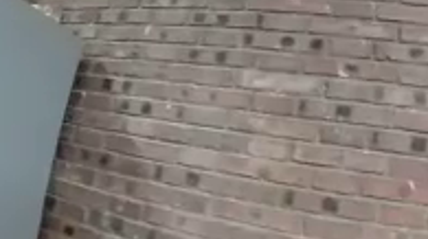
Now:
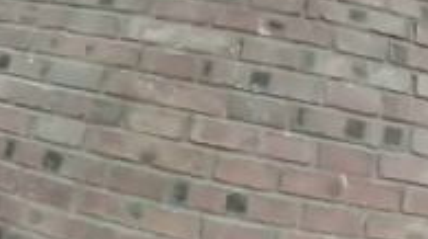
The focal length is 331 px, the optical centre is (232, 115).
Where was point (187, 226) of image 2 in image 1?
[294, 223]
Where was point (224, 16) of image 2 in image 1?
[312, 64]
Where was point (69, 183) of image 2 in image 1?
[205, 195]
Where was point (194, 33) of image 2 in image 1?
[290, 80]
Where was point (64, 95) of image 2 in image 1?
[198, 131]
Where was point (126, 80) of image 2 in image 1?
[242, 118]
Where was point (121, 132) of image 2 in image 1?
[243, 157]
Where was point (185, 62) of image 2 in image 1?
[285, 102]
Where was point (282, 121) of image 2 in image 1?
[361, 142]
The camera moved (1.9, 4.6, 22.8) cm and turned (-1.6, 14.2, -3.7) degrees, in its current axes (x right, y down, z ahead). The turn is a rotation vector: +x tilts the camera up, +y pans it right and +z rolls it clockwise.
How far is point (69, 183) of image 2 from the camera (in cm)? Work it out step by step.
Match in image 1: (205, 195)
Lens distortion: too large to triangulate
Depth by eye ≈ 57.2 cm
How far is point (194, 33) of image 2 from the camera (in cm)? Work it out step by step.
Match in image 1: (290, 80)
Lens distortion: small
With the camera's turn undone = (290, 80) rotated by (1.6, -14.2, 3.7) degrees = (210, 72)
Disparity in y = 72 - 33 = 39 px
Pixels from centre = 72 - 115 = -43 px
Depth = (focal length × move down - pixels from centre × move ahead) / disparity = (331 × 4.6 - (-43) × 22.8) / 39 = (1522.6 - (-980.4)) / 39 = 2503 / 39 = 64.2 cm
